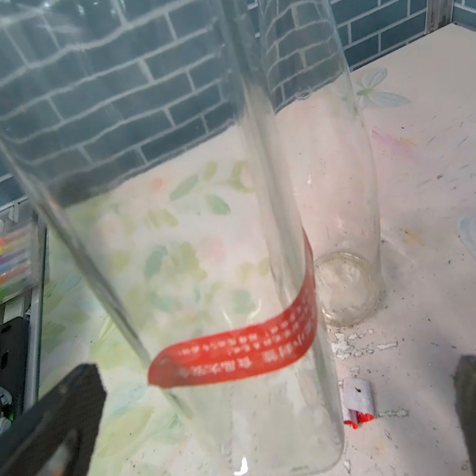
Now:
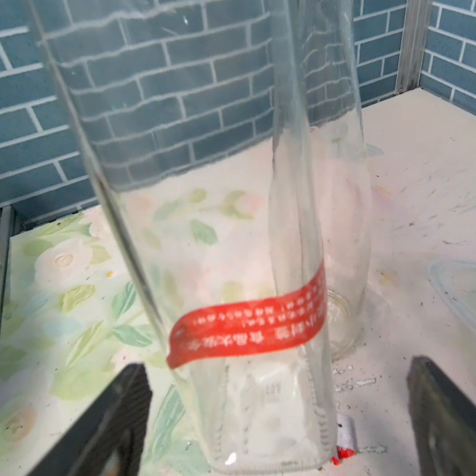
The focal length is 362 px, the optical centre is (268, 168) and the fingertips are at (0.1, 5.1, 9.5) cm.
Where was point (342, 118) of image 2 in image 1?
[332, 84]
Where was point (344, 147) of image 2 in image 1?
[343, 107]
